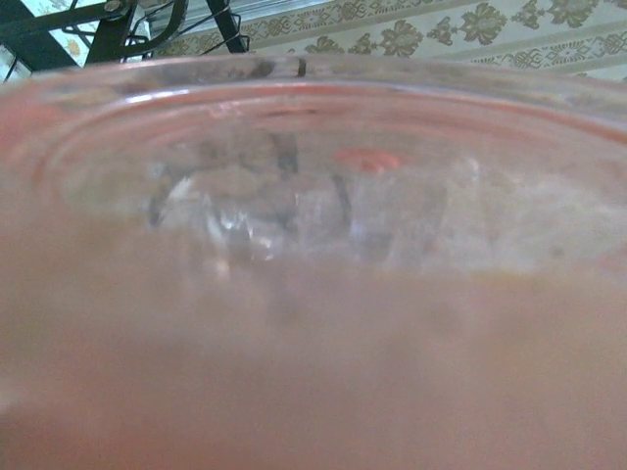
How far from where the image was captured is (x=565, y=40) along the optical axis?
612 millimetres

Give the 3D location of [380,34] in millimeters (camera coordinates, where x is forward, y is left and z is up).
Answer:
(657, -110, 348)

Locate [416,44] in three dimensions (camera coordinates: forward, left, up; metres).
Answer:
(0.648, -0.171, 0.327)

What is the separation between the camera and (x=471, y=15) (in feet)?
2.071

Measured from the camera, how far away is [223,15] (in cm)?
34.4

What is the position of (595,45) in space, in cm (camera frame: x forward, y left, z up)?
(60.6, -44.6, 30.5)

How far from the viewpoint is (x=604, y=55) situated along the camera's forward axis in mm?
605

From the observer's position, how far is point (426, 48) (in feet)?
2.118

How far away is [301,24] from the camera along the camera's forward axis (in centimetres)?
67.9

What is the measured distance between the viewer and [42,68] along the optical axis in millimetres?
396

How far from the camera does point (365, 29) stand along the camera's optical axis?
0.660m

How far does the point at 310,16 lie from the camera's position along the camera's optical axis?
67.6cm
